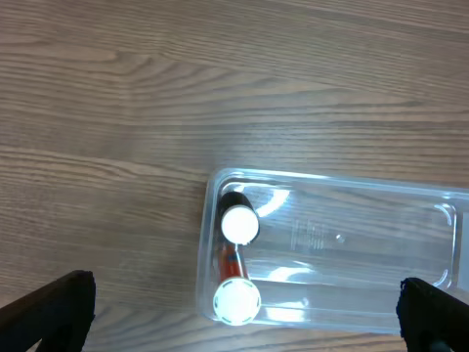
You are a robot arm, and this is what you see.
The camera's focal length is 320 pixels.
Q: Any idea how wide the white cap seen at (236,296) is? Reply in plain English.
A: The white cap seen at (236,296) measures 2.7 cm across.
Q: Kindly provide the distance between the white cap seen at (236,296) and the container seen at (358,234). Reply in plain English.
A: The estimated distance from the container seen at (358,234) to the white cap seen at (236,296) is 24.3 cm.
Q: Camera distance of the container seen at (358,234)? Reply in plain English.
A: From the lens, the container seen at (358,234) is about 37.9 cm away.
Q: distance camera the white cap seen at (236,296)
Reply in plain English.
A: The z-distance from the camera to the white cap seen at (236,296) is 17.9 cm.
